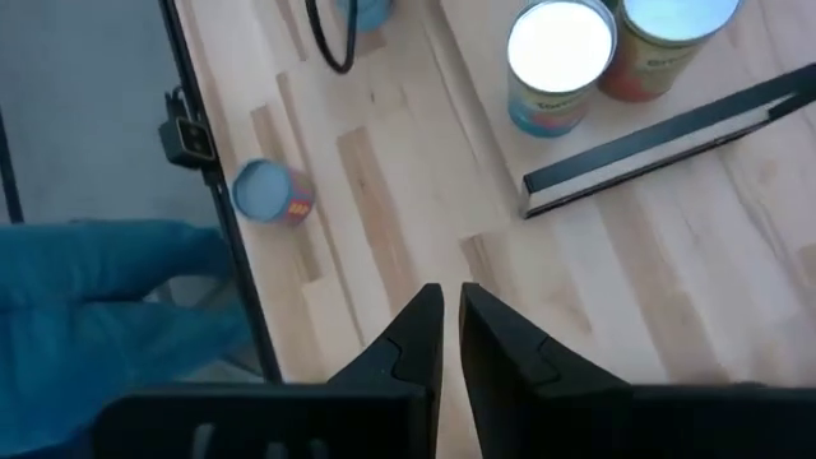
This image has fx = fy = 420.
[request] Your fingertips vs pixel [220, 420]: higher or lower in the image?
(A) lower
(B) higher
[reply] B
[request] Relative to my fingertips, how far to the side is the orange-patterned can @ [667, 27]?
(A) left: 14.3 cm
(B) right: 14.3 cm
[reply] B
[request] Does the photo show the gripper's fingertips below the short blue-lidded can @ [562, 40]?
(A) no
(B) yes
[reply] B
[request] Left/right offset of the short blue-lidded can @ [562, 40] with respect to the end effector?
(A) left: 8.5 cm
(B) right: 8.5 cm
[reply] B
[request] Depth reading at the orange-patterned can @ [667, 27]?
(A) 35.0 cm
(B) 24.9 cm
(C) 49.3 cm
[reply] B
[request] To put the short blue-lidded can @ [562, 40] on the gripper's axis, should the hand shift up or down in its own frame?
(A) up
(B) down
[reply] A
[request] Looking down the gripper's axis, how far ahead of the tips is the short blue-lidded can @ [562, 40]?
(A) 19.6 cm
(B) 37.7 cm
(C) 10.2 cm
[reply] A
